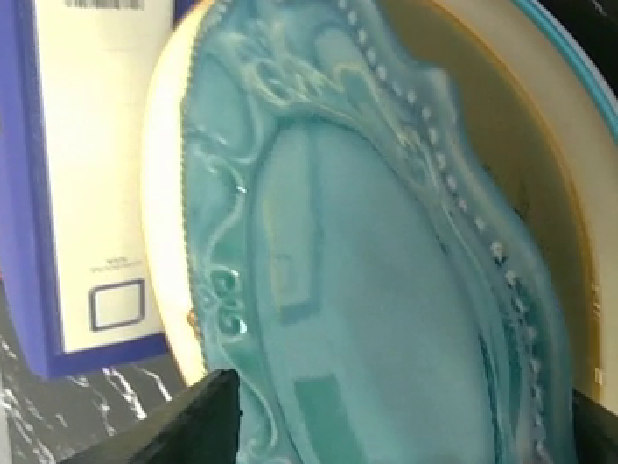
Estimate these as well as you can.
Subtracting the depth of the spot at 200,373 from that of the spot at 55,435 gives 31.4 centimetres.
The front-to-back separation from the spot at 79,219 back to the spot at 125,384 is 15.9 centimetres.
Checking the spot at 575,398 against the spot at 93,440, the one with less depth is the spot at 575,398.
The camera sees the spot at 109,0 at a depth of 25.4 centimetres.
